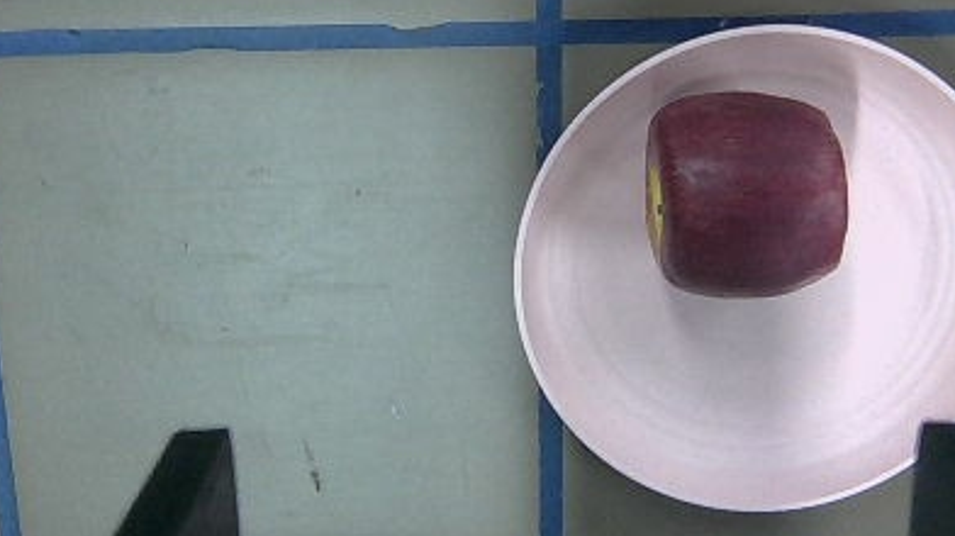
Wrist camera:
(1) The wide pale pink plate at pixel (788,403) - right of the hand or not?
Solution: Yes
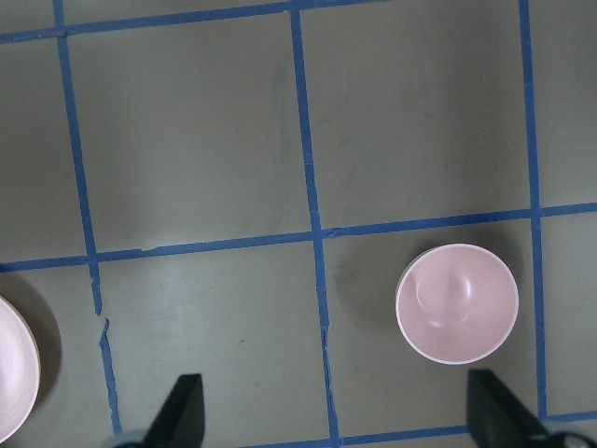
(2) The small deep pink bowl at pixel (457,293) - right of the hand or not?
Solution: Yes
